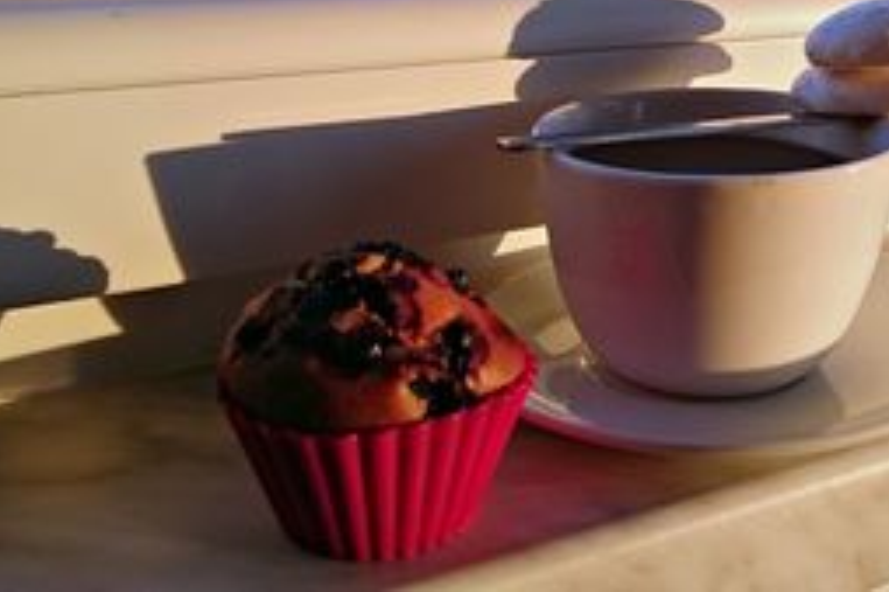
Query: Let's figure out how wide the white coffee cup is. (in m)
Result: Looks like 0.092 meters.
Query: Which sits closer to the camera, the white saucer or the red paper cupcake liner, in this frame?
Result: The red paper cupcake liner sits closer.
Query: The length of the chocolate muffin is what, in m?
Result: Estimated 0.071 meters.
